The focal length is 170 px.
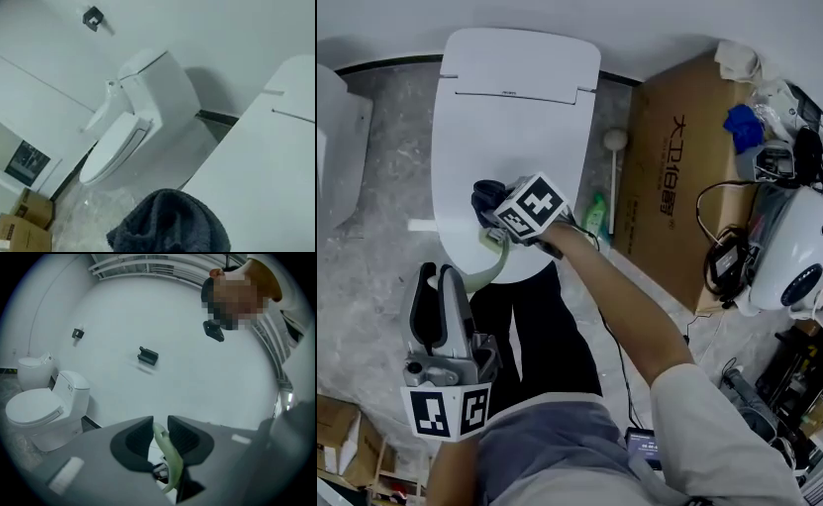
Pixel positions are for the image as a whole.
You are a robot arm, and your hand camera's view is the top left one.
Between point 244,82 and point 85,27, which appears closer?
point 244,82

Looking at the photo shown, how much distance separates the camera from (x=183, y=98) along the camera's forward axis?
0.753 meters

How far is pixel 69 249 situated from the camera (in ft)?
3.714

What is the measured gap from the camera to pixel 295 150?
0.648 feet

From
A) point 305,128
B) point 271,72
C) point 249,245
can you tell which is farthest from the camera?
point 271,72

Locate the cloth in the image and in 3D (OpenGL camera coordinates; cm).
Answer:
[166,240], at (0.5, -5.8, -7.2)

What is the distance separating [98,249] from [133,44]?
1545 mm

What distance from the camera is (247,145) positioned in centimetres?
26.0

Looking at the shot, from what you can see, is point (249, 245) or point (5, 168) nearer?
point (249, 245)

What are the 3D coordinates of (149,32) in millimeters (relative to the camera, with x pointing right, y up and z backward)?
(-46, 556, -980)

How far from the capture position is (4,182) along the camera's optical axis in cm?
201.9

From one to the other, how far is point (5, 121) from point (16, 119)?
0.163 m

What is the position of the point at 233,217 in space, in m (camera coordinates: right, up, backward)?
(0.106, -0.118, -0.188)

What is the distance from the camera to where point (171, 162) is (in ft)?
2.887

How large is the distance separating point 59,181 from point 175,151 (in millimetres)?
2362

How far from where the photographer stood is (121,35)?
4.169 ft

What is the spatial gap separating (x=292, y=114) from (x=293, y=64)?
16.0 centimetres

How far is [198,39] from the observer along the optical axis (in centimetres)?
72.9
